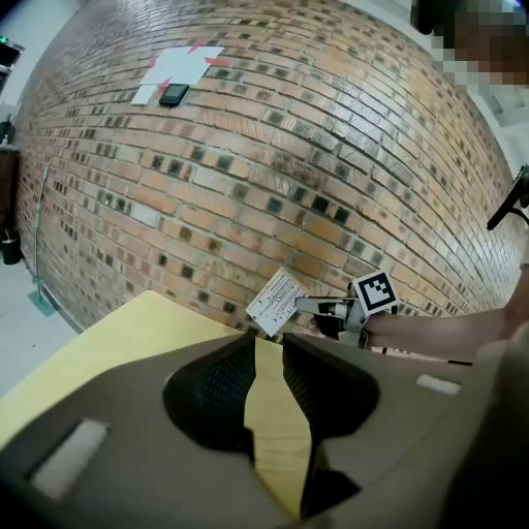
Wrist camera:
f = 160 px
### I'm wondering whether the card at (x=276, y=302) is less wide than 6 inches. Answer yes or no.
Yes

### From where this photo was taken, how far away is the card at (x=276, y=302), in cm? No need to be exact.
35 centimeters

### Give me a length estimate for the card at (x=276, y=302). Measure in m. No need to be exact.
0.14 meters

